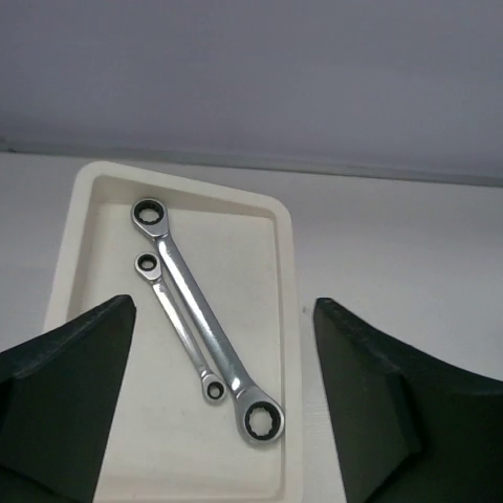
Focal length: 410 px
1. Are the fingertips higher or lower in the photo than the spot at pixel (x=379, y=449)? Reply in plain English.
In the photo, the fingertips appear higher than the spot at pixel (x=379, y=449).
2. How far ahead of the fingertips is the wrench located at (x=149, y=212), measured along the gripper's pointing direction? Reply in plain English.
Moving straight along its axis, the tool tip reaches the level of the wrench located at (x=149, y=212) after 0.189 metres.
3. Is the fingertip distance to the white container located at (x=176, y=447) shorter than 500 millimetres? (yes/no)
yes
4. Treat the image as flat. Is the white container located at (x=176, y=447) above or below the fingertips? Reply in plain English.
In the image, the white container located at (x=176, y=447) is below the fingertips.
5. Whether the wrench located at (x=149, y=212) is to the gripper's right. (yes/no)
no
